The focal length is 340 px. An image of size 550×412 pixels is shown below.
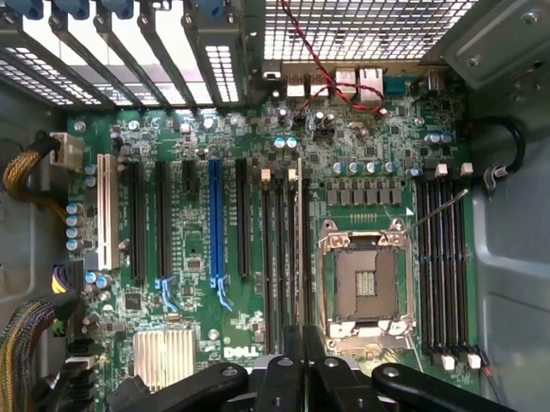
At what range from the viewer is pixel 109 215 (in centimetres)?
24.8

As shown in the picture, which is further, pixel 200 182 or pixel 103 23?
pixel 200 182

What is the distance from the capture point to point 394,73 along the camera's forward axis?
0.256 m

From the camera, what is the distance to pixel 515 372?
9.21 inches

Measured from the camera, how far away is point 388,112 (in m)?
0.275

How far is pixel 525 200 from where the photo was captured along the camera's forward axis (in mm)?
225

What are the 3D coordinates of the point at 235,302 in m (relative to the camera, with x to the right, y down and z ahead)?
(-0.030, 0.073, 0.265)

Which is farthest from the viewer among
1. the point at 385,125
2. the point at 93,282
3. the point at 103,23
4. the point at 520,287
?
the point at 385,125

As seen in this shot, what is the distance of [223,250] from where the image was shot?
264 millimetres

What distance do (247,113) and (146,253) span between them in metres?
0.136

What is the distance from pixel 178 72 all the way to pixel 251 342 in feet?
0.661

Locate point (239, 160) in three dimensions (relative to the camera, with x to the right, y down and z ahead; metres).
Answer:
(-0.027, -0.039, 0.261)

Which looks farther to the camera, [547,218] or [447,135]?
[447,135]

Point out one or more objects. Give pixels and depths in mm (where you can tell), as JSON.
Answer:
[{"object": "cpu socket", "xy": [366, 280], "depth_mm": 269}, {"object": "ram", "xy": [298, 248]}]

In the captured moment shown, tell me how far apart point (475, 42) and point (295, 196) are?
0.152 metres

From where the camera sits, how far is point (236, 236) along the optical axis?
10.48 inches

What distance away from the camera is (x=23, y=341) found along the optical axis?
0.179 metres

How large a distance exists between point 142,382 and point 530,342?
256mm
